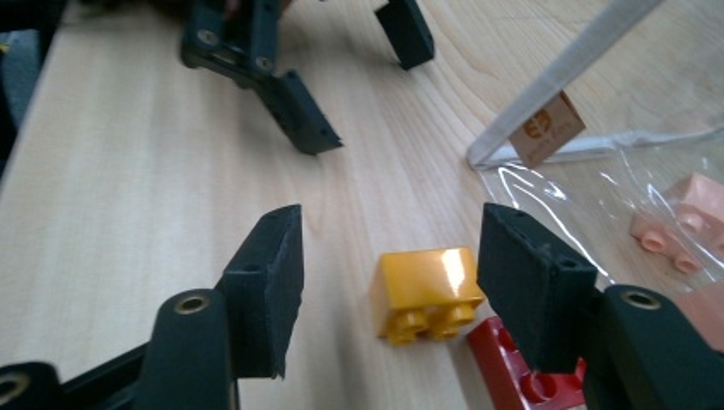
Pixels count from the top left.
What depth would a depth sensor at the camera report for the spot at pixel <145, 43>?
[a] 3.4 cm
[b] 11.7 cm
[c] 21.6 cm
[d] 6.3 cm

c

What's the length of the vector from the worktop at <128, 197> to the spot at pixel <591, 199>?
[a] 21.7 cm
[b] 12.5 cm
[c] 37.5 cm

a

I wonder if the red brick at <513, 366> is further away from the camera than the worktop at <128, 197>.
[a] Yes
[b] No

b

